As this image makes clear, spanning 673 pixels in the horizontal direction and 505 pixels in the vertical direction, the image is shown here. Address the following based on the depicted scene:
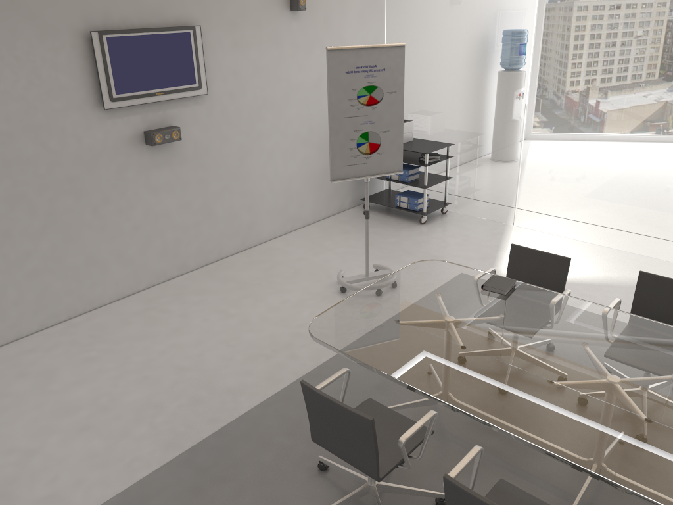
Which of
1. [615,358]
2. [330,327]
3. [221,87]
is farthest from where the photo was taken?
[221,87]

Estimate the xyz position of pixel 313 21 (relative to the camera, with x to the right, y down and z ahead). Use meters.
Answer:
(-0.25, -2.44, 6.14)

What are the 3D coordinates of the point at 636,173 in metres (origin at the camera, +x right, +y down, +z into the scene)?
(2.89, -0.76, 5.62)

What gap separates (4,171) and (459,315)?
134 inches

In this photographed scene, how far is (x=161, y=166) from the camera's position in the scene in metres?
5.22

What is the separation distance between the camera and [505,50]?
6.12m

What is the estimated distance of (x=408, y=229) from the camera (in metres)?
6.65

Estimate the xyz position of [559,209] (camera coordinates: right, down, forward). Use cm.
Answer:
(239, -46, 625)

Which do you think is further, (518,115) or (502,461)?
(518,115)

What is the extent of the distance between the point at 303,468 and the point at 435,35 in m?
5.13

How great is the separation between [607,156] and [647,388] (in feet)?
12.0

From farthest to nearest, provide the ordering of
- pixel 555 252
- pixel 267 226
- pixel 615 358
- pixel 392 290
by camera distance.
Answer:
pixel 267 226 > pixel 555 252 > pixel 392 290 > pixel 615 358

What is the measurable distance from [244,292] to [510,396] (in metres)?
3.11

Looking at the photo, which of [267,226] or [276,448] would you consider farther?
[267,226]

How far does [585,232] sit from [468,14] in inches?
104

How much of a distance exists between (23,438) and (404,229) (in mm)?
4328

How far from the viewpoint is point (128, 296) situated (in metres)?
5.28

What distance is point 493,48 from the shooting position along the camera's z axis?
6.20 m

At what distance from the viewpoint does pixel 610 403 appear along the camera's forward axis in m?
2.60

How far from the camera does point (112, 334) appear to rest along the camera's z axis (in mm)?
4675

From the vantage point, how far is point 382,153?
16.1 feet

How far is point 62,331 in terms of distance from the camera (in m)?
4.74

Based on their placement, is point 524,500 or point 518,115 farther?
point 518,115
